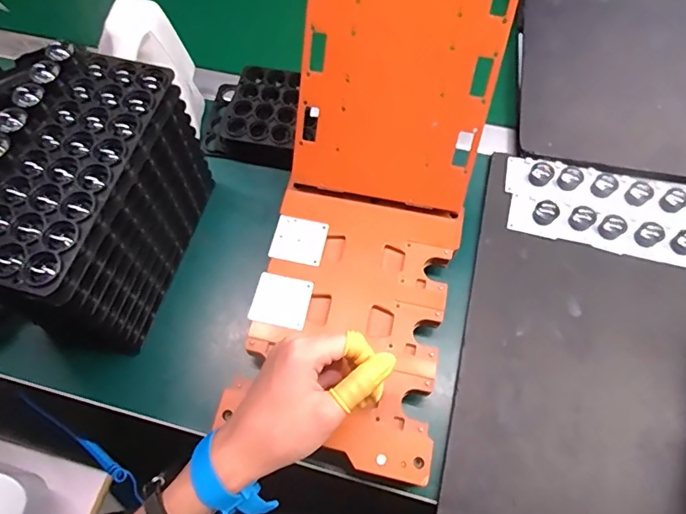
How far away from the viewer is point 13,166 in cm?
32.5

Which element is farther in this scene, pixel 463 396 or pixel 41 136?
pixel 463 396

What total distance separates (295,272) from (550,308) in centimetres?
23.7

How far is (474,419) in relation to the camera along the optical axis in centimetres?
40.6

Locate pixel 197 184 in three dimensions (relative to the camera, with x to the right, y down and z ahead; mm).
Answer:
(-142, -70, 465)

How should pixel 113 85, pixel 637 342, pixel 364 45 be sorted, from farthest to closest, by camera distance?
pixel 637 342 > pixel 364 45 > pixel 113 85

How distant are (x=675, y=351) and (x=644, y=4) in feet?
1.438

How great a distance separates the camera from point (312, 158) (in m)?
0.445

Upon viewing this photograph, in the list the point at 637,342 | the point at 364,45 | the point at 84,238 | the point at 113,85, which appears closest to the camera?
the point at 84,238

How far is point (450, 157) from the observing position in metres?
0.424

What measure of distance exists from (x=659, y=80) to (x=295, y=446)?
0.561 m

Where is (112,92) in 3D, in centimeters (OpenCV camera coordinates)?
(-17.5, -12.4, 35.9)

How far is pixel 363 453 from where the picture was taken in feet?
1.216

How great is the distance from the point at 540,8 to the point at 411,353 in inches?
18.24

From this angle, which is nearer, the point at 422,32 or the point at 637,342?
the point at 422,32

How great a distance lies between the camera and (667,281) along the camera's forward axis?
0.464 meters

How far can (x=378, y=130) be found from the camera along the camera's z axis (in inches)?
16.70

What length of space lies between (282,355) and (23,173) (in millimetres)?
219

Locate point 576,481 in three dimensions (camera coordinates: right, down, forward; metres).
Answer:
(0.184, 0.178, 0.389)

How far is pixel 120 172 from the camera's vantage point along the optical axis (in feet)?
1.099

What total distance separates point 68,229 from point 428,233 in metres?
0.292

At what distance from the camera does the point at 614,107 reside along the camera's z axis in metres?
0.542
